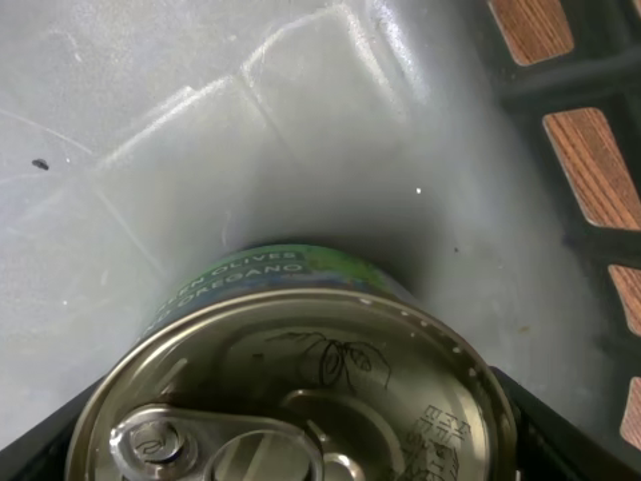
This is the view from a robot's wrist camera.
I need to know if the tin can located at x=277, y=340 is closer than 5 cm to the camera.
no
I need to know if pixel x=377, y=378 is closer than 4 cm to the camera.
no
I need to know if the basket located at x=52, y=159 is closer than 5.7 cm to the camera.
no
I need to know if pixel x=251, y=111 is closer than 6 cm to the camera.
no
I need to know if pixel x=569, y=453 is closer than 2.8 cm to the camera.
no
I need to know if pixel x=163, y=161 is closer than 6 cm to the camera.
no
